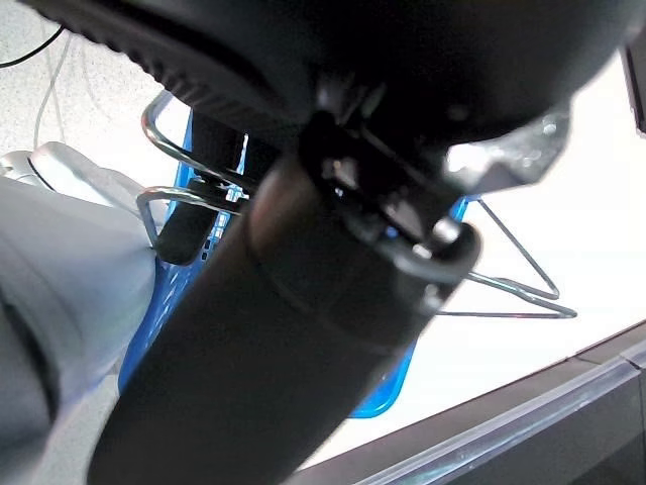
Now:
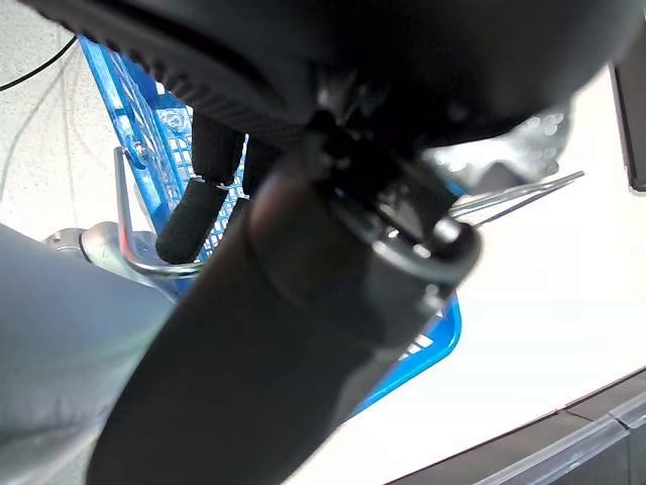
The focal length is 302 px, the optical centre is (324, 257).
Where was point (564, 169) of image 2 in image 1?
hidden
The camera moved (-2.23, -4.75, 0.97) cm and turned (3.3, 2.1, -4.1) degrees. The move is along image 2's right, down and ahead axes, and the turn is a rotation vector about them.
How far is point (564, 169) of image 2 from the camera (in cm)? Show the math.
In image 1: hidden, so can't triangulate
Estimated depth ≈ 84.5 cm
